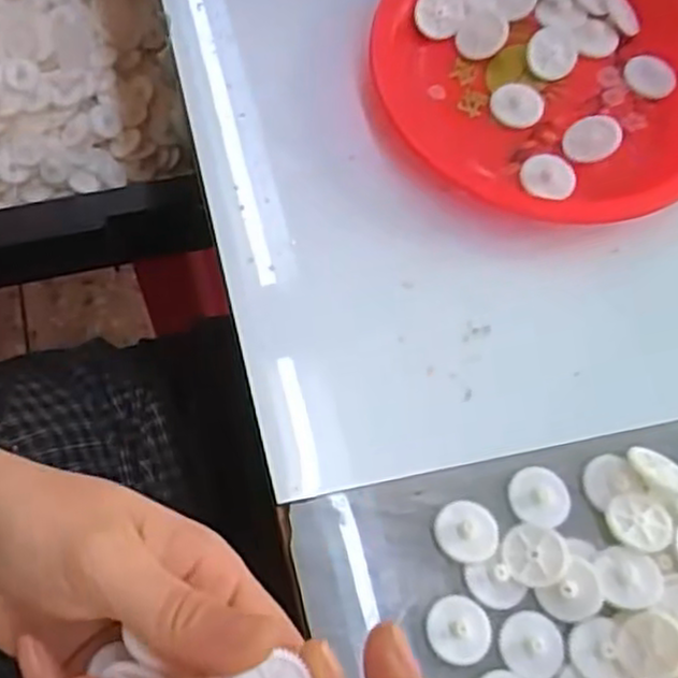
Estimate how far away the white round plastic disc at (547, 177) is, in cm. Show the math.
Edges: (519, 177), (576, 177)
Actual span: about 2.4 cm
Span in pixels = 576 - 519 = 57 px
Focal length: about 790 px
Distance from the camera = focal length * actual span / span in pixels = 790 * 2.4 / 57 = 33.3 cm
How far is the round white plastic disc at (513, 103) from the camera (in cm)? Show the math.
Edges: (489, 105), (544, 105)
Actual span: about 2.4 cm
Span in pixels = 544 - 489 = 55 px
Distance from the camera = focal length * actual span / span in pixels = 790 * 2.4 / 55 = 34.5 cm
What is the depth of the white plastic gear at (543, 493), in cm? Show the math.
Edges: (507, 496), (570, 496)
Actual span: about 2.2 cm
Span in pixels = 570 - 507 = 63 px
Distance from the camera = focal length * actual span / span in pixels = 790 * 2.2 / 63 = 27.6 cm
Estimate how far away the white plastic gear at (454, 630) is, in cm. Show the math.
Edges: (458, 595), (458, 666)
Actual span: about 2.4 cm
Span in pixels = 666 - 595 = 71 px
Distance from the camera = focal length * actual span / span in pixels = 790 * 2.4 / 71 = 26.7 cm
